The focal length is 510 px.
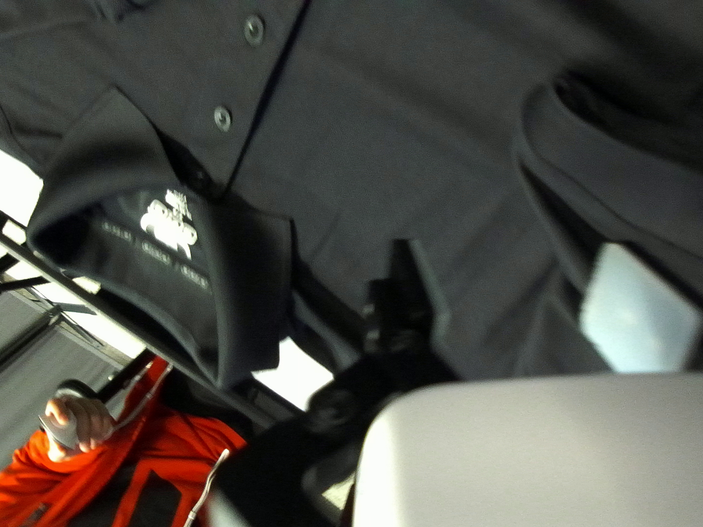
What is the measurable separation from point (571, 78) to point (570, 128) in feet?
0.057

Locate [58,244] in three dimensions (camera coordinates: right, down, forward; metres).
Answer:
(-0.200, -0.013, 0.333)

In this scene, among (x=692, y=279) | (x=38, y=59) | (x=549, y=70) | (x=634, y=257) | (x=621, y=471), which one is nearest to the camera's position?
(x=621, y=471)

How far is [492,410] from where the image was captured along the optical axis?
0.256 feet

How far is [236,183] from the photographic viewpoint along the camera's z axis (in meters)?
0.280

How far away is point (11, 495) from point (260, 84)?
3.129ft

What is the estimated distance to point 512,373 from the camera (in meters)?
0.286

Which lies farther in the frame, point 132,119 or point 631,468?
point 132,119

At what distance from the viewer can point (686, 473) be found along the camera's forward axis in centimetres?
7.0

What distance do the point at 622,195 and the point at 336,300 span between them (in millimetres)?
156

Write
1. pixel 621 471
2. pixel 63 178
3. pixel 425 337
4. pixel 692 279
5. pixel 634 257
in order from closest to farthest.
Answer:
pixel 621 471 < pixel 425 337 < pixel 634 257 < pixel 692 279 < pixel 63 178

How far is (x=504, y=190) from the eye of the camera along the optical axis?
229mm

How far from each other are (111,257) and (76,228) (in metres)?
0.031

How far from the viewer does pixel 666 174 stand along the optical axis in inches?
7.71

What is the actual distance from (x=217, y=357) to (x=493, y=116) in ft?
0.735

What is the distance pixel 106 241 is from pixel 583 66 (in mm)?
296

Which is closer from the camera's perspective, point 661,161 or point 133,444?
point 661,161

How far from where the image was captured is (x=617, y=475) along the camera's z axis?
6.9cm

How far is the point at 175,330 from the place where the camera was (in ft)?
1.140

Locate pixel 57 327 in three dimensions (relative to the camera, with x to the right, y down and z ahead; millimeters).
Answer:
(-1288, 280, 2134)

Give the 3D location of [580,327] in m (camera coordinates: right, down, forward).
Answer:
(0.105, 0.030, 0.251)

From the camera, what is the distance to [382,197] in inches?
9.99
